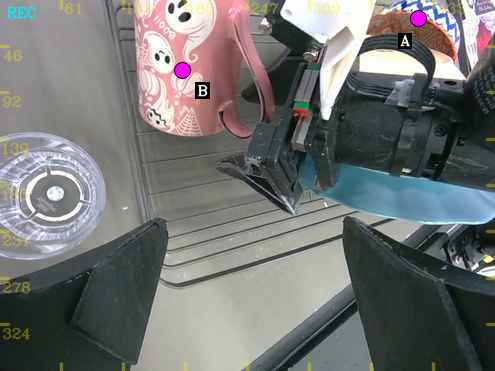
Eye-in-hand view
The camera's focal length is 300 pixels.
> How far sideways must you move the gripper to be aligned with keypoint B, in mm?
53 millimeters to the left
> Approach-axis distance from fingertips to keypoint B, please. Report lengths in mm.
125 millimeters
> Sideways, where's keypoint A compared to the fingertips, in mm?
178 millimeters to the right
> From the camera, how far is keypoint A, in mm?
325 millimeters
